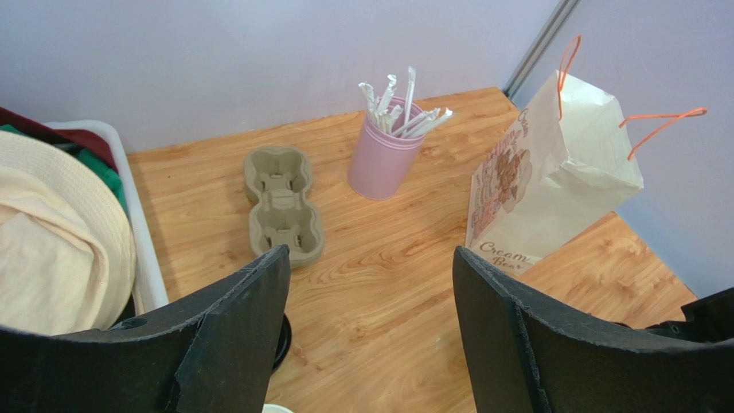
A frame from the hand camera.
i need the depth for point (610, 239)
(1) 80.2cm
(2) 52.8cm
1

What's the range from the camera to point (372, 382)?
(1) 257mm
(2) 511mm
2

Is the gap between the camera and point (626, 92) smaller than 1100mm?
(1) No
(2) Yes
2

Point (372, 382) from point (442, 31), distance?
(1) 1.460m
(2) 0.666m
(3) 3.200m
2

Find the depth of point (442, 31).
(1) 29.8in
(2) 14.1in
1

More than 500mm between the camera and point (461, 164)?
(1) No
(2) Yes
2

